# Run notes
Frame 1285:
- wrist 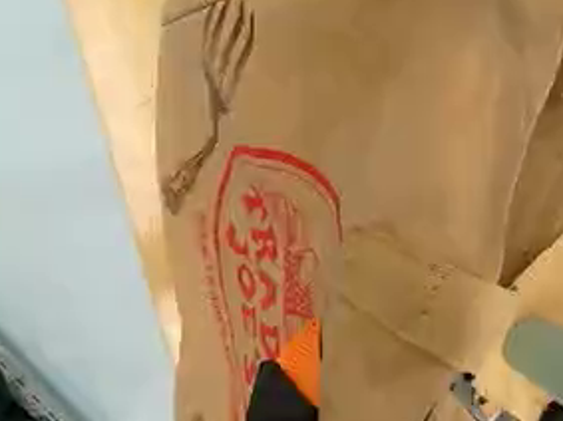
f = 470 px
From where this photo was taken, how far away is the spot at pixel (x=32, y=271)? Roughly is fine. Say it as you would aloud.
one hundred fourteen centimetres

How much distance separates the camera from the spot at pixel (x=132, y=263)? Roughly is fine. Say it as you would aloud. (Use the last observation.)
one hundred seventeen centimetres

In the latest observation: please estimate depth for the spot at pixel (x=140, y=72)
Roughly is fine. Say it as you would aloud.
forty-eight centimetres

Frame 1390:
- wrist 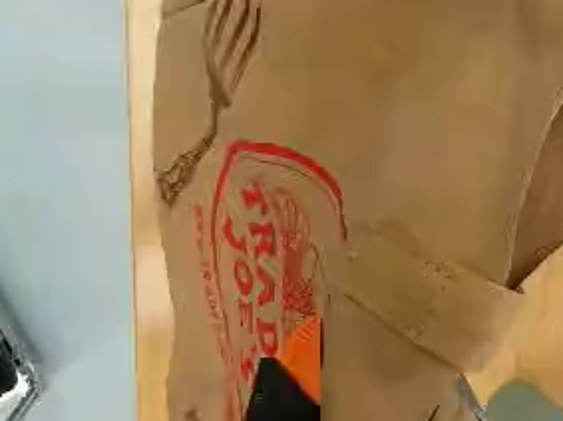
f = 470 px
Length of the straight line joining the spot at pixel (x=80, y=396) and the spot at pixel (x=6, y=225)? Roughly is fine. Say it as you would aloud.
forty-four centimetres

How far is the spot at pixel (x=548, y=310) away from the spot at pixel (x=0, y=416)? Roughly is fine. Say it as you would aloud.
one hundred eight centimetres

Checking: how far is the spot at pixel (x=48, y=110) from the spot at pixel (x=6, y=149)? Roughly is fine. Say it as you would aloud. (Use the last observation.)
twelve centimetres

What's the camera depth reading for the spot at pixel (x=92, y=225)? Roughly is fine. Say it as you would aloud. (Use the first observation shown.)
one hundred sixteen centimetres

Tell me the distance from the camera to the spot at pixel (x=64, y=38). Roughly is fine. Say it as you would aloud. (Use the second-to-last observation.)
one hundred fourteen centimetres

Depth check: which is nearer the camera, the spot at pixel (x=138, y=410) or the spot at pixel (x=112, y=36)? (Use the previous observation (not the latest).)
the spot at pixel (x=112, y=36)

